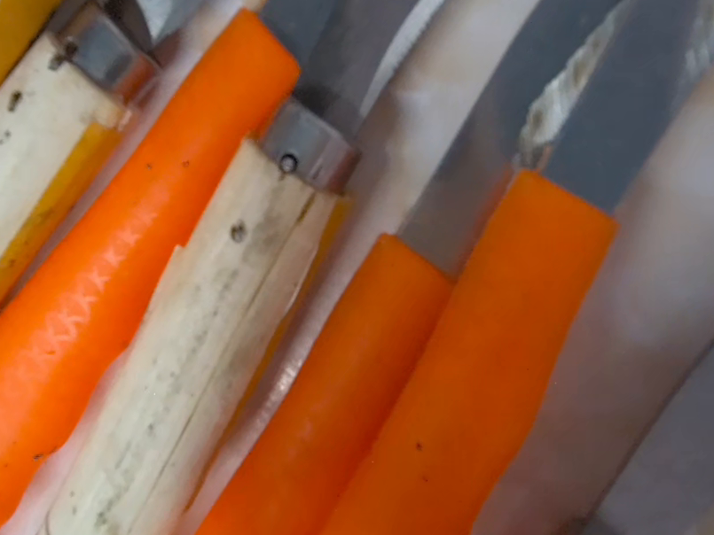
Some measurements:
**Question:** How far is pixel 713,271 from where the picture was taken? Answer in millimeters. Format: JSON
**Answer:** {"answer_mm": 96}

**Question:** How far would I have to move to get from pixel 553,293 to pixel 427,528 in a straight line? Answer in millimeters. Format: JSON
**Answer:** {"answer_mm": 37}

**Question:** Distance of pixel 639,142 from the lens? Answer in millimeters. Format: JSON
**Answer:** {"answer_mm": 93}

